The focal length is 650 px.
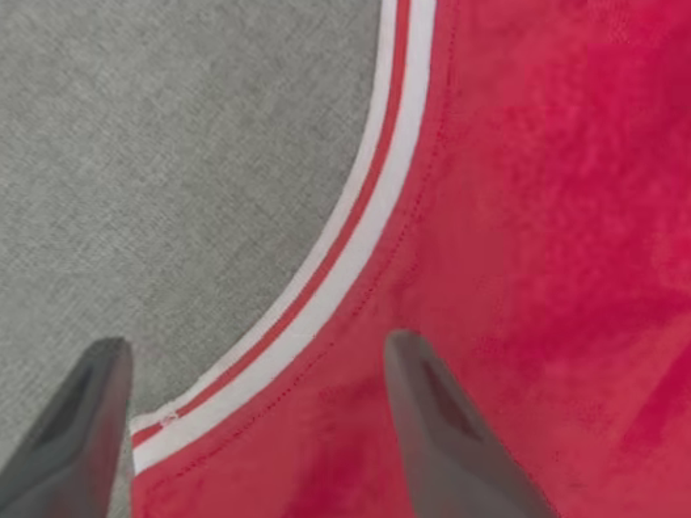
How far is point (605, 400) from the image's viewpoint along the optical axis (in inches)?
5.95

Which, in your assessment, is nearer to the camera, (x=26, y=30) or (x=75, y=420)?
(x=75, y=420)

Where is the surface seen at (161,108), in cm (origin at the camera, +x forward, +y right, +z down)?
(18.8, -5.4, -4.4)

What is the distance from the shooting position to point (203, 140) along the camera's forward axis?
18.6 cm

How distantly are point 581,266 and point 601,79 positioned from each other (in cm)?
4.4

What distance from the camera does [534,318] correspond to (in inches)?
6.23

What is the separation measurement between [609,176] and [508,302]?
37 millimetres

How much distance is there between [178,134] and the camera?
18.7 centimetres

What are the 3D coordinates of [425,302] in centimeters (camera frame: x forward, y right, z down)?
(17.0, 2.1, 1.1)

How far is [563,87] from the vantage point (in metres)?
0.161

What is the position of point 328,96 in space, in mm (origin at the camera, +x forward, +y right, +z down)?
(184, -5, -45)

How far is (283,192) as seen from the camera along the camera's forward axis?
0.603 ft

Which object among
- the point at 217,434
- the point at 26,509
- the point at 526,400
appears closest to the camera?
the point at 26,509

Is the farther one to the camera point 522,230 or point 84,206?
point 84,206

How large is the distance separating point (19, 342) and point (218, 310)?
0.214ft

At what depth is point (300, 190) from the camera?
0.602 feet

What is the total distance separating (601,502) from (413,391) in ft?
0.291

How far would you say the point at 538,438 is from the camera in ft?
0.502

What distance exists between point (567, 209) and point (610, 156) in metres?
0.015

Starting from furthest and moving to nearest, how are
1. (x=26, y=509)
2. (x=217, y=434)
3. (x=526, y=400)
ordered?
(x=217, y=434) → (x=526, y=400) → (x=26, y=509)

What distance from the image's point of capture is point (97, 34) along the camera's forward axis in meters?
0.191

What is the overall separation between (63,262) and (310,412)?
0.290 ft
